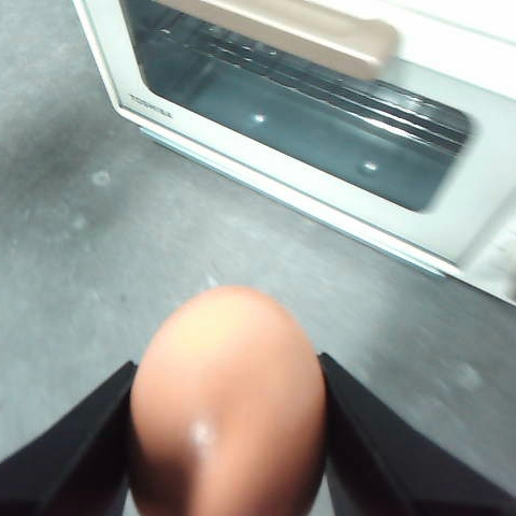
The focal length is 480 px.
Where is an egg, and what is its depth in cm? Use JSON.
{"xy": [229, 391], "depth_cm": 8.6}
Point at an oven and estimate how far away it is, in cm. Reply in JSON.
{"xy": [399, 120], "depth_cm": 37.6}
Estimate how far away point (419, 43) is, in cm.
20.7
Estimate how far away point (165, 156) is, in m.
0.423
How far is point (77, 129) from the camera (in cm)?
44.2
